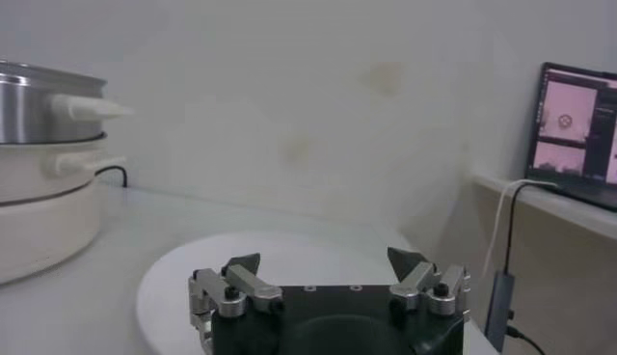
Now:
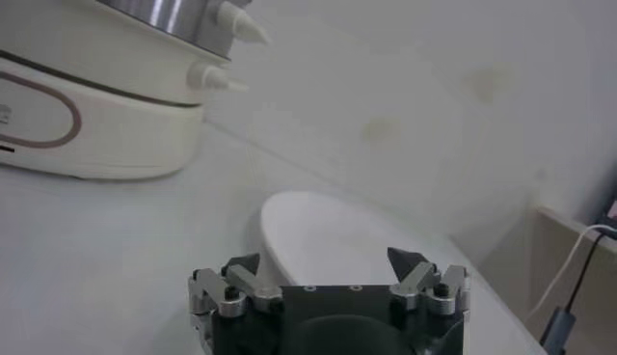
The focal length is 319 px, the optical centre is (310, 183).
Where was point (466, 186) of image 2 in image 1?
[397, 177]
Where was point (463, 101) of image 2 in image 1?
[366, 101]
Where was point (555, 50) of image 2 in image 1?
[433, 32]
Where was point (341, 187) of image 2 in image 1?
[280, 212]
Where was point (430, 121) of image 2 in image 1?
[342, 127]
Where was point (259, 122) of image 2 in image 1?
[185, 174]
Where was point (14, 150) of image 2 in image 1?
out of view
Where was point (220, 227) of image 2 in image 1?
[113, 297]
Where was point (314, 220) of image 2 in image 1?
[225, 260]
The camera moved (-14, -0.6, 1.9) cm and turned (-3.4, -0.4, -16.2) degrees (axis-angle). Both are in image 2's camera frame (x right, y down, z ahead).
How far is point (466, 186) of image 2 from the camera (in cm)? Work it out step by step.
In image 1: (397, 177)
Lens distortion: small
With the camera's turn undone = (397, 177) rotated by (3.4, 0.4, 16.2) degrees = (400, 183)
Disparity in x = 400 - 466 = -66 px
Pixels from centre = 400 - 310 = 90 px
Depth = (focal length · move right - pixels from centre · move ahead) / disparity = (319 · (-14) - 90 · 1.9) / (-66) = (-4466 - 171) / (-66) = -4637 / (-66) = 70.3 cm
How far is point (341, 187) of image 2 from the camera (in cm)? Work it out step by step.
In image 1: (280, 212)
Lens distortion: small
With the camera's turn undone = (280, 212) rotated by (3.4, 0.4, 16.2) degrees = (278, 184)
Disparity in x = 278 - 341 = -63 px
Pixels from centre = 278 - 310 = -32 px
Depth = (focal length · move right - pixels from centre · move ahead) / disparity = (319 · (-14) - (-32) · 1.9) / (-63) = (-4466 - (-60.8)) / (-63) = -4405.2 / (-63) = 69.9 cm
